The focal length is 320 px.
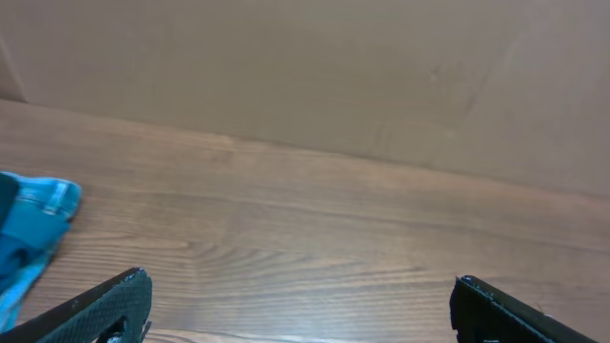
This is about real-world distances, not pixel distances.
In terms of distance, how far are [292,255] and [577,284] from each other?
52.1 cm

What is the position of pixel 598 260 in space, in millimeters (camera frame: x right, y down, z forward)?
(579, 176, 625)

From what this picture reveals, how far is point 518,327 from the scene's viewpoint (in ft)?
0.221

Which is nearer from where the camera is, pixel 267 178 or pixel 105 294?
pixel 105 294

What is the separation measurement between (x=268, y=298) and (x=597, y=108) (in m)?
0.722

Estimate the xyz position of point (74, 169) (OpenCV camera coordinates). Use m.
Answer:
(-0.368, -0.003, 0.503)

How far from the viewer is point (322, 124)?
24.86 inches

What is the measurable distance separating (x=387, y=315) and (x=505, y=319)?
0.421 meters

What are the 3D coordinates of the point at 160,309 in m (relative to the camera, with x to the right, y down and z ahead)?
(-0.178, 0.170, 0.389)

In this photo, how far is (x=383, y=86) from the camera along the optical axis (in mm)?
580

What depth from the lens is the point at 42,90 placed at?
22.33 inches

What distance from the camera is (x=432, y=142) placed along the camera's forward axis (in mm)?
669

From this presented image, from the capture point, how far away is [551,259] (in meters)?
0.599

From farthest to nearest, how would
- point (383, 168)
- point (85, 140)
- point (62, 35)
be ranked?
point (383, 168) > point (85, 140) > point (62, 35)

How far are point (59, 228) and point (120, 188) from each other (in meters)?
0.137

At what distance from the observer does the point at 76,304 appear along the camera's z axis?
0.068 meters

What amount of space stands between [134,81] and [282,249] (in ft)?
1.284

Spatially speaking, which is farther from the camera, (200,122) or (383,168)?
(383,168)

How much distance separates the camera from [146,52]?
1.716 feet

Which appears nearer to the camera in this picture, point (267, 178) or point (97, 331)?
point (97, 331)

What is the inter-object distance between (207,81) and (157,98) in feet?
0.342

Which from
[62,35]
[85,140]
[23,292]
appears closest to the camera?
[23,292]

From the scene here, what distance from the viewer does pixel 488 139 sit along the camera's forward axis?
2.198 ft
